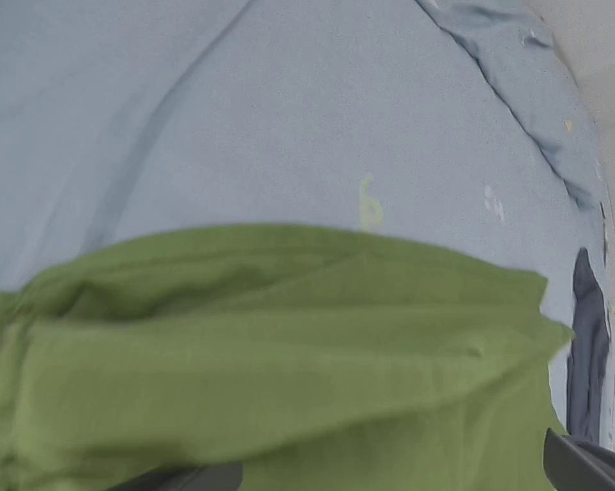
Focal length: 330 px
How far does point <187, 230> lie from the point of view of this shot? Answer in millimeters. Approximately 142 millimetres.
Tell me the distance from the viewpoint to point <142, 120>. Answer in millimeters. Approximately 152 millimetres.
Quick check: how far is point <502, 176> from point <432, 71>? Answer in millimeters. Approximately 158 millimetres.
